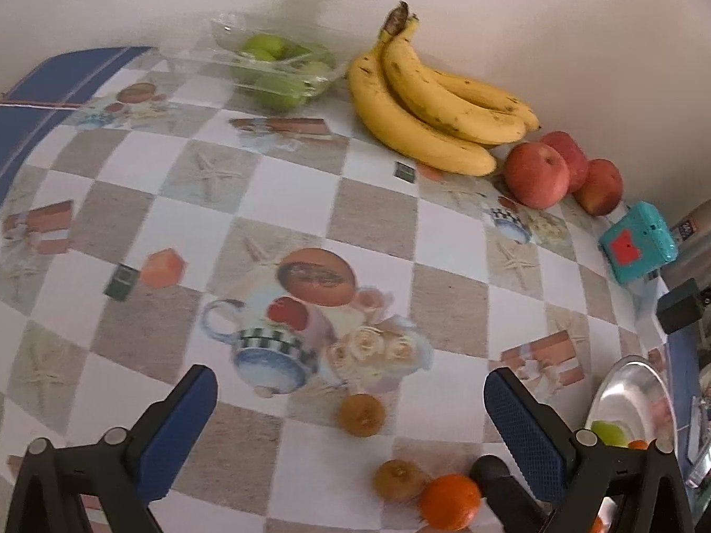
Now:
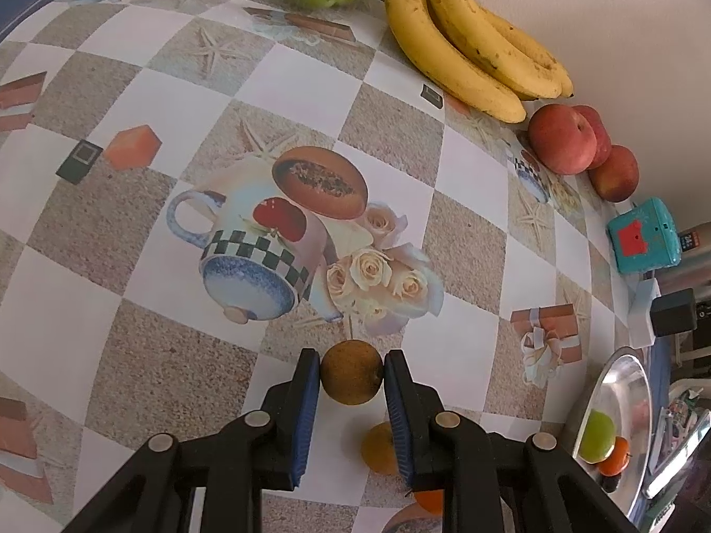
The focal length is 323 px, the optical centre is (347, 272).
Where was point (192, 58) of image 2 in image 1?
[196, 183]
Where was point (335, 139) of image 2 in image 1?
[323, 238]
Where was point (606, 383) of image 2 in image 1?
[611, 394]
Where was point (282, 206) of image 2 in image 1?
[288, 303]
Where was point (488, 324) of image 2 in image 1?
[478, 368]
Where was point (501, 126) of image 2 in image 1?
[476, 179]
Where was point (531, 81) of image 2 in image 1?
[492, 132]
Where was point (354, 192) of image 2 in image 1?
[344, 281]
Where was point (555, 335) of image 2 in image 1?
[550, 363]
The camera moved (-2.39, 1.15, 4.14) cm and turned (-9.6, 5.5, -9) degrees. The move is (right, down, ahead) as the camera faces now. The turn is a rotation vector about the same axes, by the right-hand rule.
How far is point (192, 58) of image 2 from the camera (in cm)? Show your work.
Same point in image 1: (196, 183)
Lens distortion: too large to triangulate
Depth ~ 15.2 cm
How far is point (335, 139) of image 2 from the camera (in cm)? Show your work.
Same point in image 1: (323, 238)
Lens distortion: too large to triangulate
Depth ~ 17.4 cm
